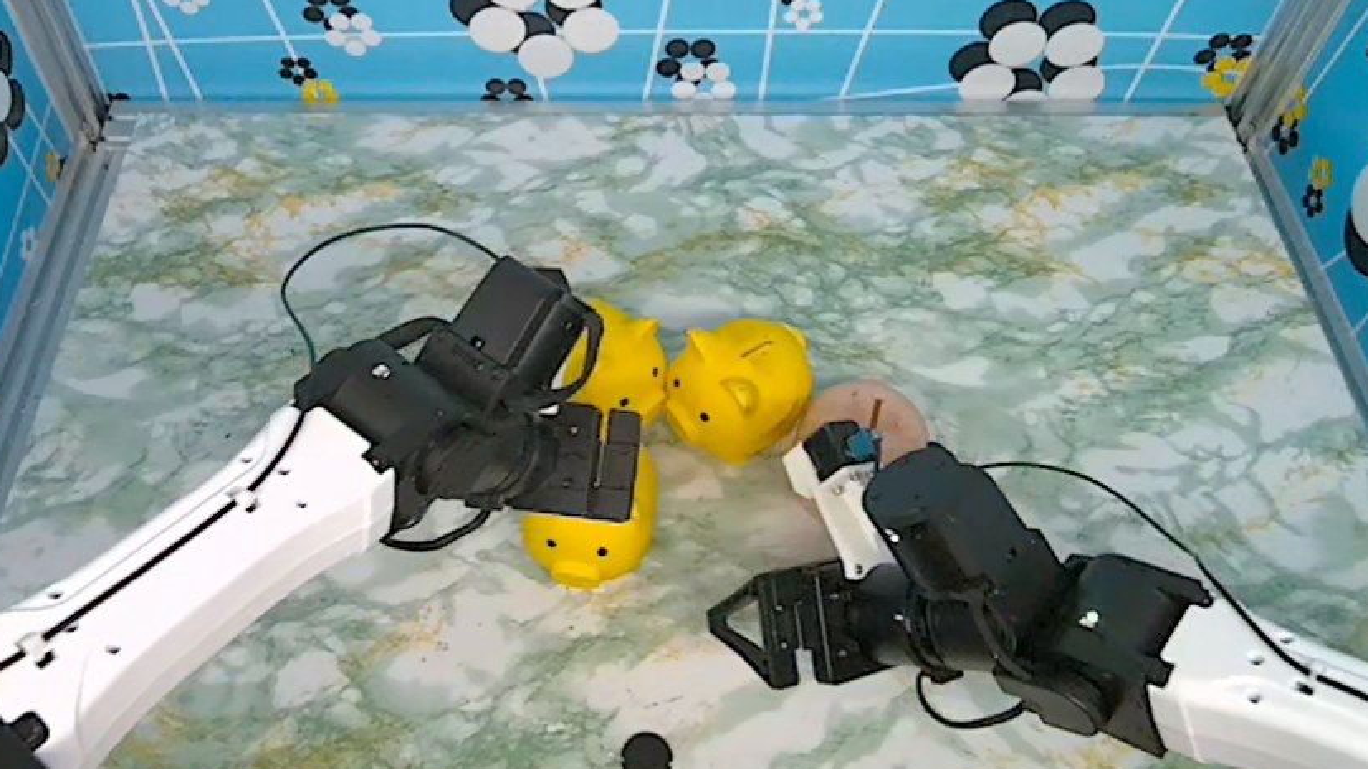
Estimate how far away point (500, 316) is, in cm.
62.9
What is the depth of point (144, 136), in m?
1.21
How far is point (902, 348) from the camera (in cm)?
104.9
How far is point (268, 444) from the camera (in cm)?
53.4
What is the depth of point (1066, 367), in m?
1.04
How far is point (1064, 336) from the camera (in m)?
1.06
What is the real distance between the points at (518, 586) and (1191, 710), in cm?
49.8
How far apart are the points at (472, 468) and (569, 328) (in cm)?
9.3
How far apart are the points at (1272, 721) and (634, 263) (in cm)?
66.8
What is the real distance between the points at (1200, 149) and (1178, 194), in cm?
6.6
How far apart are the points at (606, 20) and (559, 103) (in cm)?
11.4
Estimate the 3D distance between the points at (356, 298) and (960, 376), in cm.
52.9
